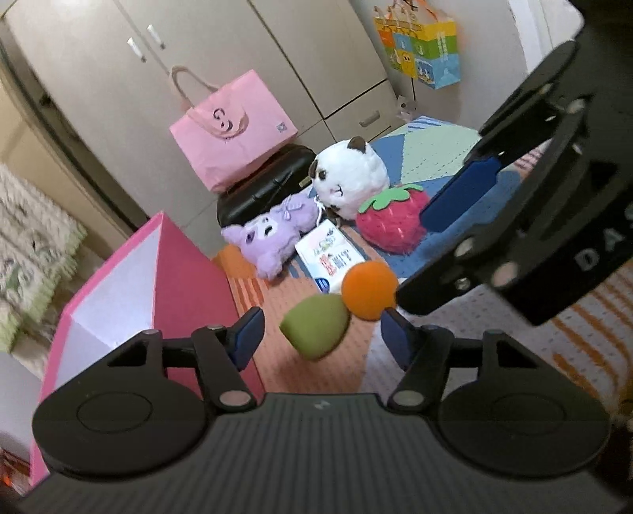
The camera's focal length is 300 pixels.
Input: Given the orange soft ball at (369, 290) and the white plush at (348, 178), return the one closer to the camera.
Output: The orange soft ball.
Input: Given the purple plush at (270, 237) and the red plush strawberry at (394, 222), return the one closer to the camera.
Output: The red plush strawberry.
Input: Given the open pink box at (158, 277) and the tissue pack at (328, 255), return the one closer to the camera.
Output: The open pink box.
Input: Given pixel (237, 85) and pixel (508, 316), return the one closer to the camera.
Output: Pixel (508, 316).
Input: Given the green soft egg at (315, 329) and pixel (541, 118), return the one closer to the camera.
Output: Pixel (541, 118).
